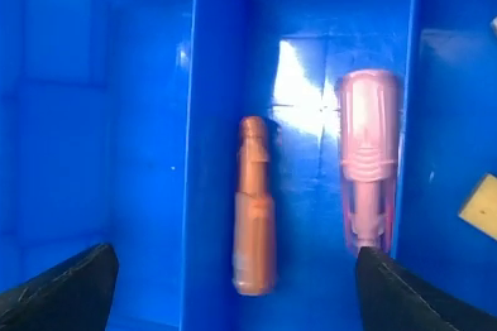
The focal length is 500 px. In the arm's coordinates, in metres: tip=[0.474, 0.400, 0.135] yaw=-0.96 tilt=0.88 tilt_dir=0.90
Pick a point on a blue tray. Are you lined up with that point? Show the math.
Blue tray: at (138, 25)
Spot straight below the gripper: (310, 225)
Error right in the image ≈ -0.094 m
Error up in the image ≈ 0.105 m
Image right, in the arm's axes = (cos(yaw), sin(yaw)) = (cos(-0.96), sin(-0.96)) = (0.574, -0.819)
Image up, in the arm's axes = (-sin(yaw), cos(yaw)) = (0.819, 0.574)
Move = error right × image right + error up × image up = -0.094 × (0.574, -0.819) + 0.105 × (0.819, 0.574) = (0.032, 0.137) m
Goal = tip + move = (0.474, 0.400) + (0.032, 0.137) = (0.506, 0.537) m
Length of the move = √(0.032² + 0.137²) = 0.141 m
Lined up (within 0.02 m)? 0.141 ≥ 0.02, so no
